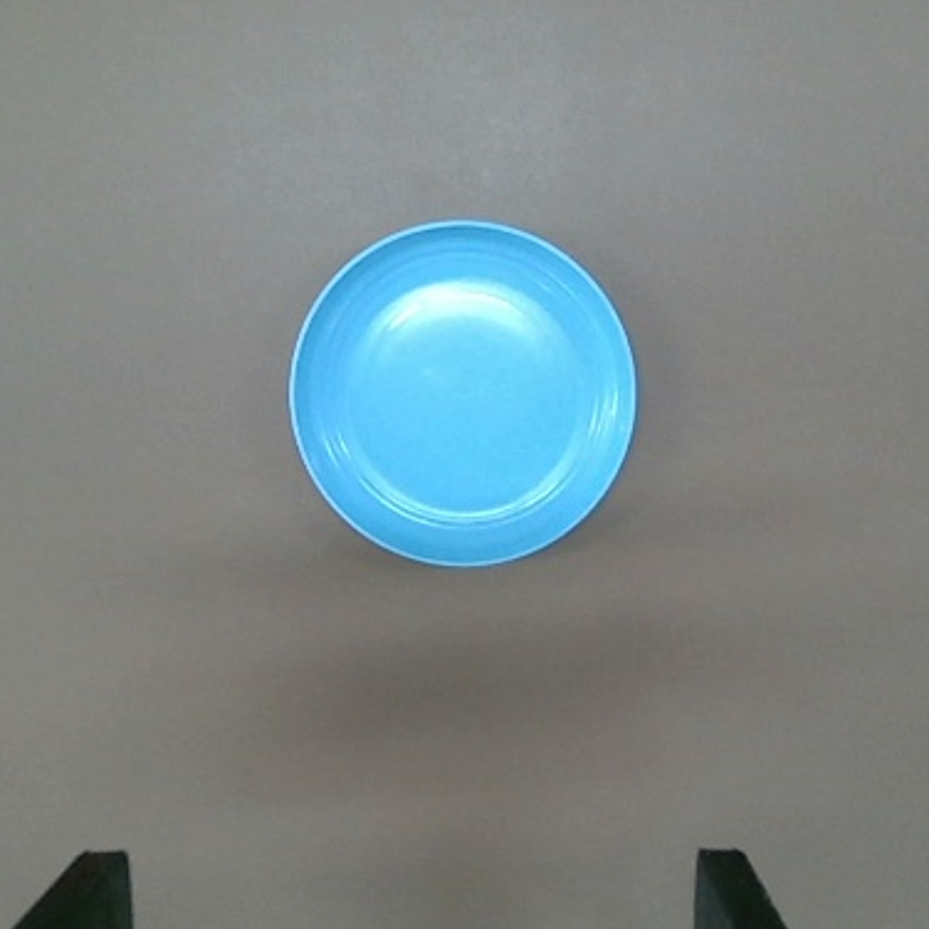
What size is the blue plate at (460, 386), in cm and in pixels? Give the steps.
Physical size ~ 19.6 cm
Edge pixels: (290, 394), (633, 394)
Size in pixels = 633 - 290 = 343 px
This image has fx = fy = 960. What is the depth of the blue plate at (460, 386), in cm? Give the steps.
Distance = focal length * physical size / size in pixels = 960 * 19.6 / 343 = 54.9 cm
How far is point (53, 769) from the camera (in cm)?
61.8
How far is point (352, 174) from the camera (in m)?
0.543
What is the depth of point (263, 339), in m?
0.562
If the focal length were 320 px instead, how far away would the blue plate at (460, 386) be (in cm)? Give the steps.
Distance = focal length * physical size / size in pixels = 320 * 19.6 / 343 = 18.3 cm
